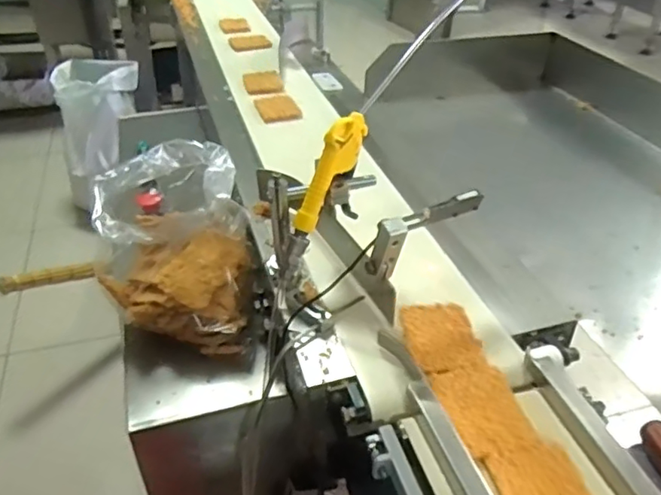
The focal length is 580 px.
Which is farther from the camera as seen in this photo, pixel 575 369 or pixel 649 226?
pixel 649 226

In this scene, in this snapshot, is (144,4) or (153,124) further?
(144,4)

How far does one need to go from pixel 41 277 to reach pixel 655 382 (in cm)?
117.9

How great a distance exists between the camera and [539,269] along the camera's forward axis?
68.1 centimetres

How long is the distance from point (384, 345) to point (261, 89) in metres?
0.688

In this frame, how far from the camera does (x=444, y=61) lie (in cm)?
112.2

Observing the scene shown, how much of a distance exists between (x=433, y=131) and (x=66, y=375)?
105.4 centimetres

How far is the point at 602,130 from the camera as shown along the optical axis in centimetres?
100.8

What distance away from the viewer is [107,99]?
5.812 feet

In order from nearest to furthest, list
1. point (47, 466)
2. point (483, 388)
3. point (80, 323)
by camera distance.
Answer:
point (483, 388)
point (47, 466)
point (80, 323)

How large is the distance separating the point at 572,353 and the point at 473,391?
0.432 ft

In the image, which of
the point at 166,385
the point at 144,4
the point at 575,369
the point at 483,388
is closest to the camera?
the point at 483,388

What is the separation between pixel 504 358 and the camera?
22.19 inches

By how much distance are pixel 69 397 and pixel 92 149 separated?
2.659 ft

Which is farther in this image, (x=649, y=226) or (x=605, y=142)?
(x=605, y=142)

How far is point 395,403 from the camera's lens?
52.6cm

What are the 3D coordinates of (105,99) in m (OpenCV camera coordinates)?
(-0.683, -0.448, 1.769)

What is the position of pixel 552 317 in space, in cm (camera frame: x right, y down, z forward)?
(23.3, 7.3, 61.3)

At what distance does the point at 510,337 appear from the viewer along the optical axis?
1.913 ft

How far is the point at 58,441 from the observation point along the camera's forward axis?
1.260 m

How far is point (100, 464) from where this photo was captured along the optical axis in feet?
4.023

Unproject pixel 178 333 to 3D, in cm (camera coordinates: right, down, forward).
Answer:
(-18.5, 10.5, 70.9)

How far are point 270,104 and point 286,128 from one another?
0.312 feet
